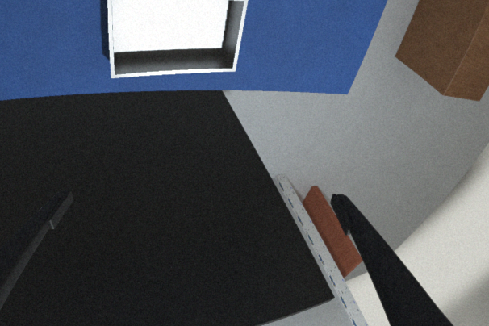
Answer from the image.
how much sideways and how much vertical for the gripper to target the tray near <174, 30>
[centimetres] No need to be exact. Go 5 centimetres left and 5 centimetres up.
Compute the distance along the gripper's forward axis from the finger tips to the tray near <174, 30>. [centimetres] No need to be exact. 26 centimetres from the fingertips.
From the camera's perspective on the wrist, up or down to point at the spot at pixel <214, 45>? Go up to aim at the spot at pixel <214, 45>.
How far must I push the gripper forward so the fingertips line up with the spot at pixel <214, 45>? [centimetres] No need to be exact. 29 centimetres in the pointing direction.
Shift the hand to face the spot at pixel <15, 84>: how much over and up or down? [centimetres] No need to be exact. Shift it 24 centimetres left and 1 centimetre up.
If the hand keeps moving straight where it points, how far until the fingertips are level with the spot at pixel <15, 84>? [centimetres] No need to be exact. Around 21 centimetres forward.
